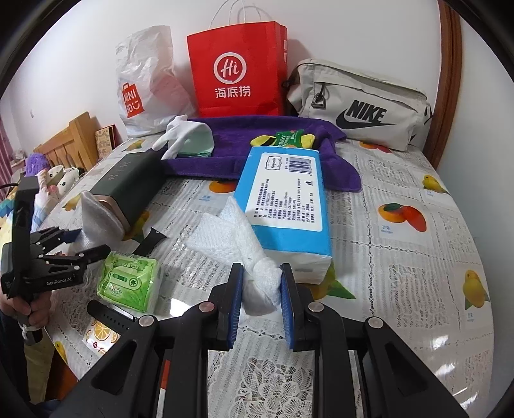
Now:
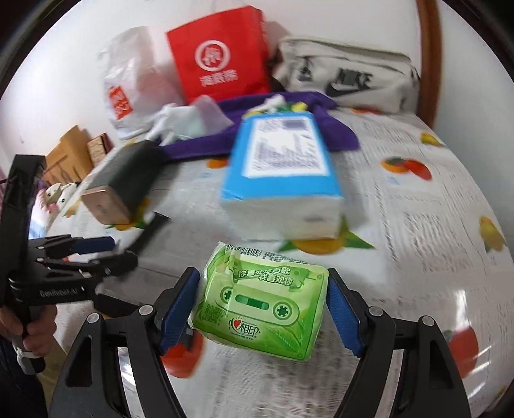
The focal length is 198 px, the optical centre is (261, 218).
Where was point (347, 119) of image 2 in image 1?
[353, 155]
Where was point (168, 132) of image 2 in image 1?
[174, 145]
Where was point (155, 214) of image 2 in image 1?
[152, 230]
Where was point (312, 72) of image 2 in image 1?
[326, 100]
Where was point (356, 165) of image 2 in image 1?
[354, 208]
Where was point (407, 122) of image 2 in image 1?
[413, 162]
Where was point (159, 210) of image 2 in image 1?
[157, 227]
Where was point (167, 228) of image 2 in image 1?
[163, 247]
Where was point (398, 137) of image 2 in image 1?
[401, 180]
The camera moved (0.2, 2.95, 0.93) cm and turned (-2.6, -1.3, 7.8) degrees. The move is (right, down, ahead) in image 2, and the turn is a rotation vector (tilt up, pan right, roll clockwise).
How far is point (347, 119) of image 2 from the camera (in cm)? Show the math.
Same point in image 1: (353, 155)
Lens distortion: too large to triangulate
Depth ≈ 33.6 cm
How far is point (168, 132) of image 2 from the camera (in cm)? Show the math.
Same point in image 1: (174, 145)
Lens distortion: too large to triangulate
Depth ≈ 31.5 cm
